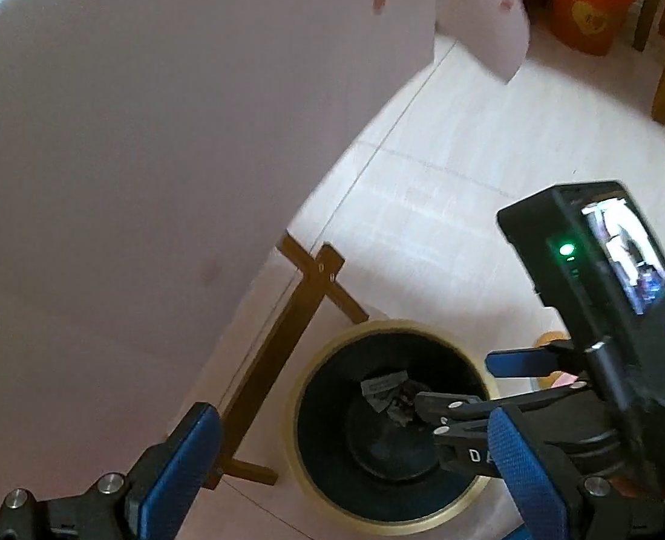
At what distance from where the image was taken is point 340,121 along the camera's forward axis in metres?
0.173

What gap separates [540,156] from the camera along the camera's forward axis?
2.457 feet

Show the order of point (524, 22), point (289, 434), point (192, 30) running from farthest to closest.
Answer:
1. point (289, 434)
2. point (524, 22)
3. point (192, 30)

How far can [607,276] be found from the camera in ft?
0.330

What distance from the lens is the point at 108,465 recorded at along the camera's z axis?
11.8 cm

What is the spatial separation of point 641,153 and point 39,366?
1162 millimetres

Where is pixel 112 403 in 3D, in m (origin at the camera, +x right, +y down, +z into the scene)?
(-0.082, 0.046, 0.113)

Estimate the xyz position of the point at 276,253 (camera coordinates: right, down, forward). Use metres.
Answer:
(-0.118, -0.035, 0.778)

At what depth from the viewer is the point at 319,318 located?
693 millimetres

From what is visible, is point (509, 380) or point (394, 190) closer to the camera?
point (509, 380)

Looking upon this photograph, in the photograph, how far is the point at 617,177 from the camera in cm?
69.4

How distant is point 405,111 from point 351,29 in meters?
0.808

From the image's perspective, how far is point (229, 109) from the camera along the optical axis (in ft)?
0.356

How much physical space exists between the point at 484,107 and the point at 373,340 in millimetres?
734

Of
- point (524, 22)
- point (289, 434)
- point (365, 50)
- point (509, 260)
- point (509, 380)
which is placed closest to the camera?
point (365, 50)

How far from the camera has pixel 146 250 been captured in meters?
0.105

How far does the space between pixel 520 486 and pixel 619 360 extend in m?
0.052

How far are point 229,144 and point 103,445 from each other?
0.399 feet

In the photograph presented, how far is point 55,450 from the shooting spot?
8.9cm

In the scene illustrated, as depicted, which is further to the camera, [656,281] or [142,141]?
[656,281]

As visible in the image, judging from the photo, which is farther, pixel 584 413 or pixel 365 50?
pixel 365 50

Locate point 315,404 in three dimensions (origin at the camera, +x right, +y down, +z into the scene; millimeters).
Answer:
(-22, 170, 450)

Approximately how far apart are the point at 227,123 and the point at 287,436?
35.3 centimetres
